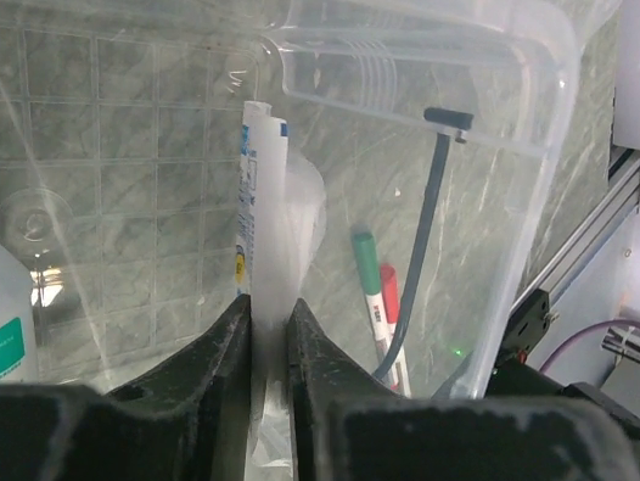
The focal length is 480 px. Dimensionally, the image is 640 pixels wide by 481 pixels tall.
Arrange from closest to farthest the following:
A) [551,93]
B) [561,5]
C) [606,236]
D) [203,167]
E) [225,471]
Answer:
[225,471] < [551,93] < [203,167] < [561,5] < [606,236]

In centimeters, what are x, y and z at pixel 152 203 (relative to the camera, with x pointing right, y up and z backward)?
(-6.8, 1.5, -19.1)

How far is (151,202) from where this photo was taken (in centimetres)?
19.0

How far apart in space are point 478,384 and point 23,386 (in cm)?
15.1

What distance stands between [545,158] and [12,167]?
16.5 cm

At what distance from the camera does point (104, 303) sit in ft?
0.63

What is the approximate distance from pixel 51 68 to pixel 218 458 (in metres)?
0.14

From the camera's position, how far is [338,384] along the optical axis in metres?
0.08

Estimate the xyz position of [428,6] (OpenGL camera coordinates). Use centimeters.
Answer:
(1.9, 4.2, -8.6)

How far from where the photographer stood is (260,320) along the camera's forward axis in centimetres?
12.3

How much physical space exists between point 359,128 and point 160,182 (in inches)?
4.35

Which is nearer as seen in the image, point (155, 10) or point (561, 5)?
point (155, 10)

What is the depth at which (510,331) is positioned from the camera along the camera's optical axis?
451 mm

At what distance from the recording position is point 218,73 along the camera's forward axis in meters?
0.19

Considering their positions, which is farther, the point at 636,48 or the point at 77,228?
the point at 636,48

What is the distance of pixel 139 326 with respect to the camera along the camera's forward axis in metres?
0.21

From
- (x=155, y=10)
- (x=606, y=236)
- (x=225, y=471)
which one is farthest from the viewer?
(x=606, y=236)

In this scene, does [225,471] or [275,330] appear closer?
[225,471]

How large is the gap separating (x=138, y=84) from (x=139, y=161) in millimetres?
29

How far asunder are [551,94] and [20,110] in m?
0.16

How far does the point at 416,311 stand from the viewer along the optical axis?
1.149 feet

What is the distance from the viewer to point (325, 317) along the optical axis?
0.29m

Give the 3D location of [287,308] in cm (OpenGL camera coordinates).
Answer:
(-0.9, -1.8, -12.5)
